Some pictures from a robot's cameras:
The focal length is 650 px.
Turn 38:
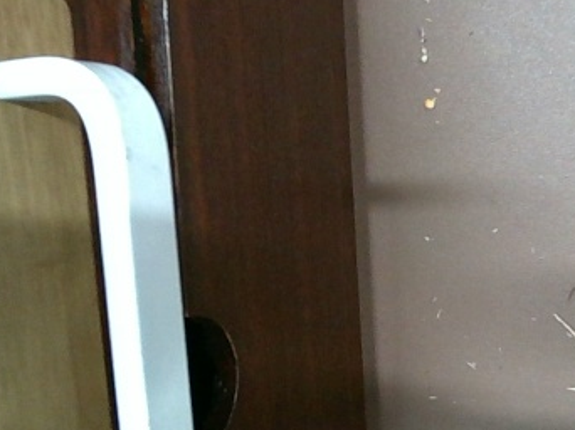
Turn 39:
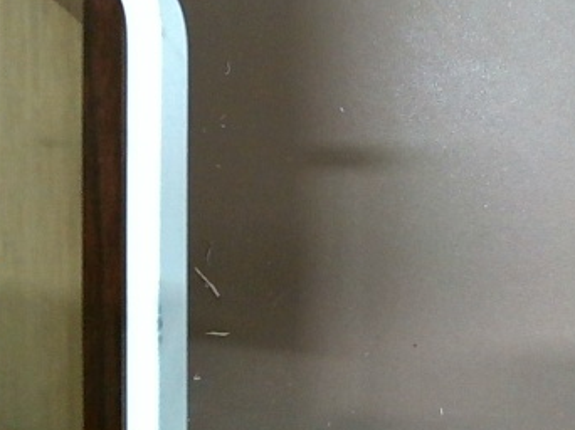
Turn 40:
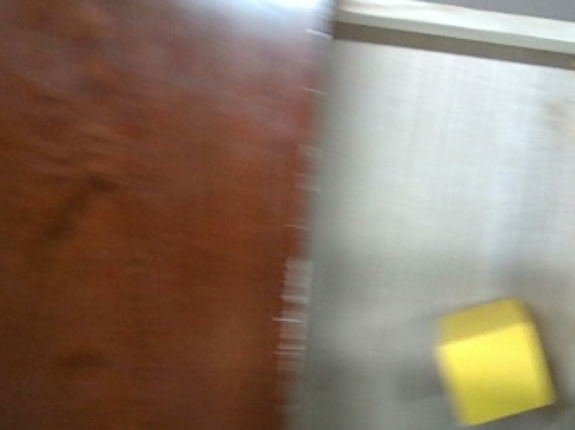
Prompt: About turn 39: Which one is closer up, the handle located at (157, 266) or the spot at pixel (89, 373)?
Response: The handle located at (157, 266) sits closer.

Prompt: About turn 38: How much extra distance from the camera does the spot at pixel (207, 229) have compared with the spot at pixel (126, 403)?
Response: 5.3 cm behind.

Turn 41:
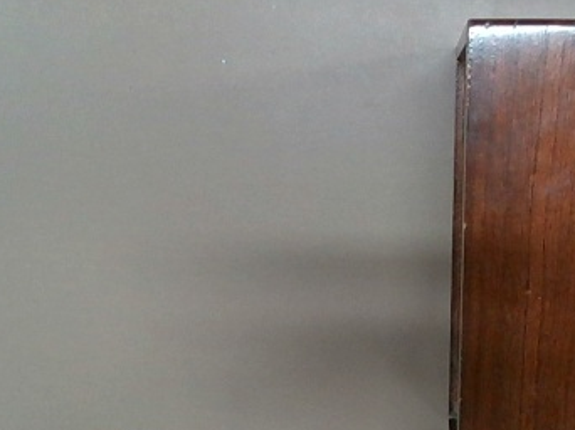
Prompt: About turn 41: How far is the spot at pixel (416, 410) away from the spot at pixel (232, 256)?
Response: roughly 22.3 cm

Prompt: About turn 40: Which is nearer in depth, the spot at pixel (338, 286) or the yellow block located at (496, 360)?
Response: The yellow block located at (496, 360), I think.

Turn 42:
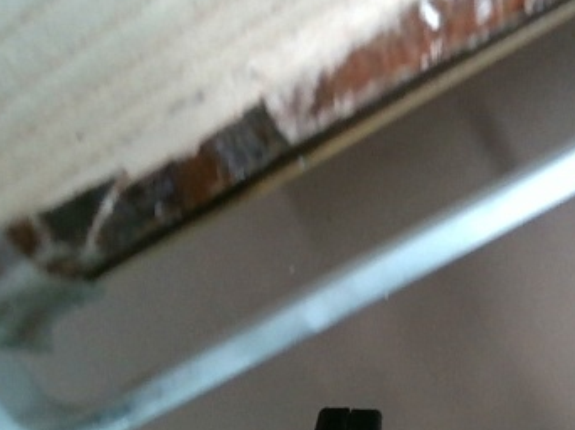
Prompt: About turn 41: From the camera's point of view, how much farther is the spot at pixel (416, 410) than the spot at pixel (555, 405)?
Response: About 23.7 cm.

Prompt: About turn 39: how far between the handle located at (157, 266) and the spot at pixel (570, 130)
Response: That's roughly 17.0 cm.

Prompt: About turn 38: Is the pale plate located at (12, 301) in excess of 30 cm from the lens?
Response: No.

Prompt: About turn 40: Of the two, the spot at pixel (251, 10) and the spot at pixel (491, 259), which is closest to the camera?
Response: The spot at pixel (251, 10), it seems.

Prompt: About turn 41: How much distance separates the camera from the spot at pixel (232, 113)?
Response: It's 59.1 cm away.

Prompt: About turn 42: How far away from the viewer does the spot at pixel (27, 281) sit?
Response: Maybe 11.9 cm.

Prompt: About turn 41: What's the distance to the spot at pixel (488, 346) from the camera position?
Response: Approximately 36.5 cm.

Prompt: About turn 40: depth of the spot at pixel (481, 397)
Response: 34.8 cm.

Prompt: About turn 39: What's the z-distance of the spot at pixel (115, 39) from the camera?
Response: Its depth is about 17.8 cm.

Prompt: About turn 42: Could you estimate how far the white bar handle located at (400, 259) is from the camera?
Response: Close to 13.8 cm.

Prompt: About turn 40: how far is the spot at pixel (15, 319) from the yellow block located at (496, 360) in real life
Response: Roughly 24.9 cm.

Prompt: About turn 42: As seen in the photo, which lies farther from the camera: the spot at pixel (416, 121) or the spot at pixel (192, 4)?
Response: Looks like the spot at pixel (416, 121).

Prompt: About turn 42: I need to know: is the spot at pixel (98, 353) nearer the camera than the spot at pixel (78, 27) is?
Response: No.

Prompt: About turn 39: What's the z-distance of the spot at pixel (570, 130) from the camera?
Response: 23.3 cm from the camera.

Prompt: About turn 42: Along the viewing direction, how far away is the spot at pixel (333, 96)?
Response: I'd estimate 10.3 cm.

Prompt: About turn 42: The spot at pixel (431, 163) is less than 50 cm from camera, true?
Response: Yes.

